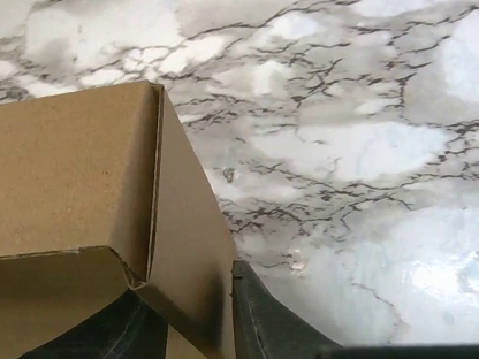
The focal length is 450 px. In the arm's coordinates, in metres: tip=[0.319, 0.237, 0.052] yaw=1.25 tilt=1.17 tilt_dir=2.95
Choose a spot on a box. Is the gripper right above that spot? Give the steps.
Box: pixel (4, 220)
Going straight down, the gripper lands at: (199, 273)
Offset right in the picture: about -0.019 m
Offset up in the picture: about 0.003 m
Picture right, in the arm's axes = (cos(yaw), sin(yaw)) = (cos(1.25), sin(1.25)) = (0.315, 0.949)
Picture up, in the arm's axes = (-sin(yaw), cos(yaw)) = (-0.949, 0.315)
Move = offset right * picture right + offset up * picture up = -0.019 * (0.315, 0.949) + 0.003 * (-0.949, 0.315) = (-0.009, -0.017) m
Target = tip + move = (0.319, 0.237) + (-0.009, -0.017) = (0.310, 0.220) m
Distance to move = sqrt((-0.009)^2 + (-0.017)^2) = 0.019 m
Lined up (within 0.02 m)? 0.019 < 0.02, so yes
